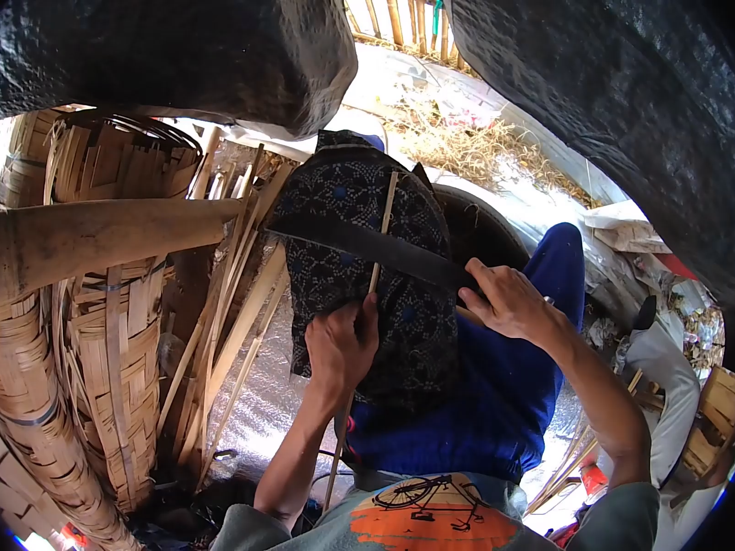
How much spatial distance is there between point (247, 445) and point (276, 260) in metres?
0.505

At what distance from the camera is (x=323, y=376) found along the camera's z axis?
29.2cm

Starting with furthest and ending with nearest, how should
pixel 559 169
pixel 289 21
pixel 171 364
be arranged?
1. pixel 559 169
2. pixel 171 364
3. pixel 289 21

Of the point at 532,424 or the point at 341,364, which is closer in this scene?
the point at 341,364

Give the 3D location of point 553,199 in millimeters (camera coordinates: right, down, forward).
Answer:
(739, -291, 909)

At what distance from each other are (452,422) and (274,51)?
61.0cm

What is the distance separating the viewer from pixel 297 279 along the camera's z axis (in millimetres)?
365

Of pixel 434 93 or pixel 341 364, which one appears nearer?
pixel 341 364

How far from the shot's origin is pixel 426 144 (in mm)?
897

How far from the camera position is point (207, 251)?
0.538 metres

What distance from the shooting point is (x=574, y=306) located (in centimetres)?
38.6

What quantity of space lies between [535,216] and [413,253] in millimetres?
761

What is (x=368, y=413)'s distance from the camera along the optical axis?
0.358 metres

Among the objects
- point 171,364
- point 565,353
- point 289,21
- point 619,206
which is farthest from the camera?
point 619,206

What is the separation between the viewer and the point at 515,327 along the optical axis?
304 mm

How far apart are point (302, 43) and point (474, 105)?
727 mm

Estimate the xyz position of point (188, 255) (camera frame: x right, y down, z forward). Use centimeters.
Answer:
(-40.8, -4.3, 55.0)

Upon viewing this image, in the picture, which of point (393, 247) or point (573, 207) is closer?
point (393, 247)

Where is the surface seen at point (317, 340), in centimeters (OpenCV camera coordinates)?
(-5.5, 7.2, 30.5)

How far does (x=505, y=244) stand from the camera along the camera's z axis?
1.968ft

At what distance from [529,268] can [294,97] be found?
0.587 metres

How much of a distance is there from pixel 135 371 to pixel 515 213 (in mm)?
1152

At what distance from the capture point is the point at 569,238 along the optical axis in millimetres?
460
